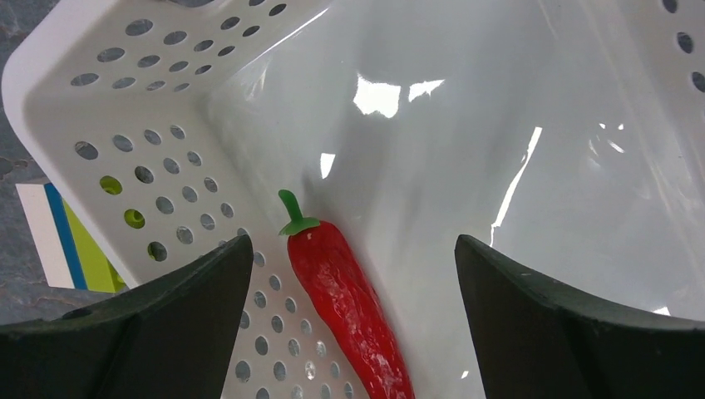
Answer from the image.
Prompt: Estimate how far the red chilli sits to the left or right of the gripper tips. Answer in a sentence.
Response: Compared with the fingertips, the red chilli sits off to the side by 0.2 inches left.

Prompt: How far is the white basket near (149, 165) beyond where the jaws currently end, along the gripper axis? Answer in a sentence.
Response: Measured along the approach axis, the fingertips are short of the white basket by 1.3 inches.

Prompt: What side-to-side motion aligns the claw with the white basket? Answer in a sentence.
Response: Relative to the jaws, the side-to-side position of the white basket is 3.6 inches left.

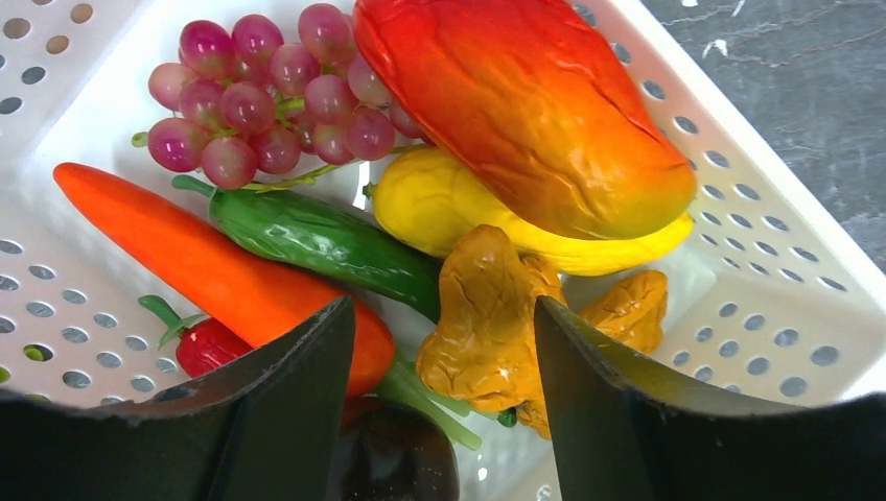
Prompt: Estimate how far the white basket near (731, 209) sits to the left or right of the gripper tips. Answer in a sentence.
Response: Compared with the fingertips, the white basket sits off to the side by 3.9 inches right.

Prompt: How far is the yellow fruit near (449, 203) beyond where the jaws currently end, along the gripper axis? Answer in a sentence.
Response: Measured along the approach axis, the fingertips are short of the yellow fruit by 1.3 inches.

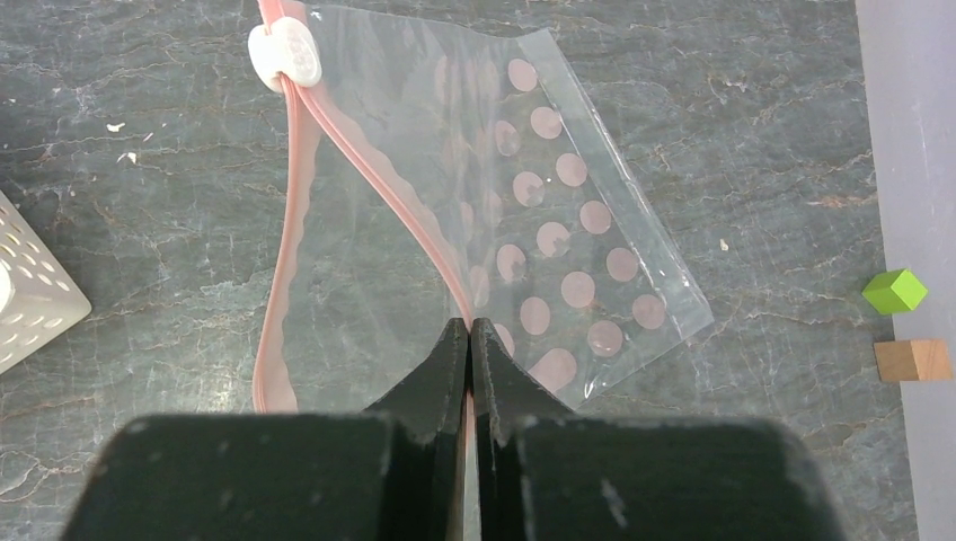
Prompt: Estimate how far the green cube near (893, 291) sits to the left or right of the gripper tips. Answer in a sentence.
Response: Compared with the fingertips, the green cube near (893, 291) sits off to the side by 12.7 inches right.

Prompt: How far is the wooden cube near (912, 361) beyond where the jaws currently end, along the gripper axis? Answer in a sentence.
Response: Measured along the approach axis, the fingertips are short of the wooden cube near (912, 361) by 3.6 inches.

